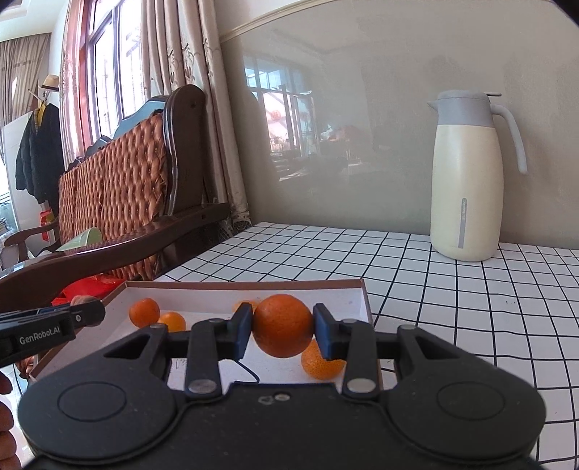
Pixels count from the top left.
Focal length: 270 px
[request] Checking: how far is pixel (263,247) from my camera right now? Answer in a sentence.
[reply] The range from the camera to pixel (263,247) is 539 millimetres.
[request] Pixel (80,78) farther than pixel (362,176) by? Answer in a sentence.
[reply] Pixel (80,78) is more remote from the camera than pixel (362,176) by 710 millimetres.
[request] How far does pixel (115,44) lie from the point of view of this shot? Answer in a sentence.
[reply] Pixel (115,44) lies at roughly 1009 millimetres from the camera.
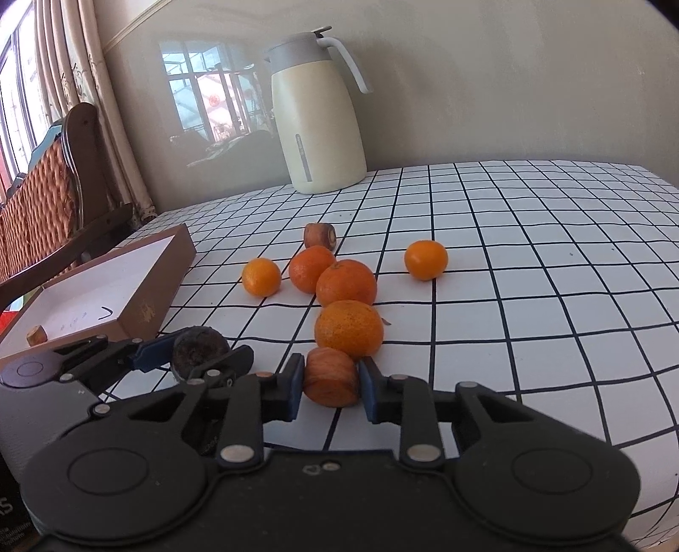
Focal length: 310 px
[request] Checking: how far is pixel (91,270) from my camera right now? Answer in a sentence.
[reply] The range from the camera to pixel (91,270) is 385 millimetres.
[request] Pixel (363,86) farther than pixel (163,345) by? Answer in a sentence.
[reply] Pixel (363,86) is more remote from the camera than pixel (163,345) by 215 millimetres.
[request] How far does pixel (323,151) lie from the point of view of this shot? Answer in a sentence.
[reply] Pixel (323,151) lies at roughly 454 millimetres from the camera.
